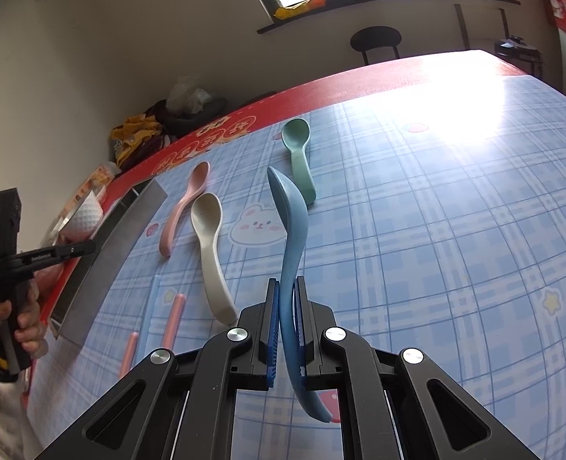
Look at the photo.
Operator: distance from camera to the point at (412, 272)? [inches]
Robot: Somewhere near 5.0 in.
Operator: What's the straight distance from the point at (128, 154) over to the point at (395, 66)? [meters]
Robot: My estimate is 0.942 m.
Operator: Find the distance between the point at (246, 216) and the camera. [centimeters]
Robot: Around 23.2 cm.
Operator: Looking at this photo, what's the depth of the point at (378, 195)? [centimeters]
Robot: Around 17.8 cm.
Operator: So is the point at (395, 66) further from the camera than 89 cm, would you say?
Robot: No
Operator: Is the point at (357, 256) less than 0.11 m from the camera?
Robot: No
